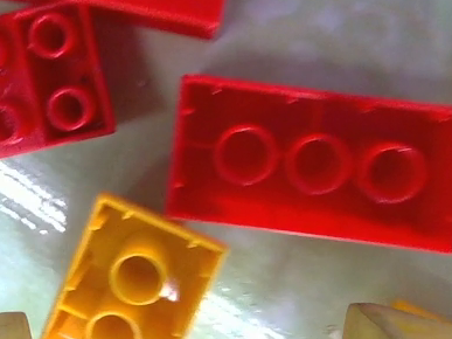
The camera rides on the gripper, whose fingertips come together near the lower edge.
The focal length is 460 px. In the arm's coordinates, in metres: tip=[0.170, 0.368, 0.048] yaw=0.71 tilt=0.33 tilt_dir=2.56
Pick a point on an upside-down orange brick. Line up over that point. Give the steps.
Upside-down orange brick: at (118, 327)
Where the gripper would land: (191, 302)
Gap right in the picture ≈ -0.018 m
Gap up in the picture ≈ -0.009 m
Picture right, in the arm's axes = (cos(yaw), sin(yaw)) = (cos(0.71), sin(0.71)) = (0.758, 0.652)
Picture up, in the arm's axes = (-sin(yaw), cos(yaw)) = (-0.652, 0.758)
Move = gap right × picture right + gap up × picture up = -0.018 × (0.758, 0.652) + (-0.009) × (-0.652, 0.758) = (-0.008, -0.019) m
Goal = tip + move = (0.170, 0.368) + (-0.008, -0.019) = (0.162, 0.349) m
Distance to move = √((-0.008)² + (-0.019)²) = 0.021 m
Already lined up (within 0.02 m)? 0.021 ≥ 0.02, so no
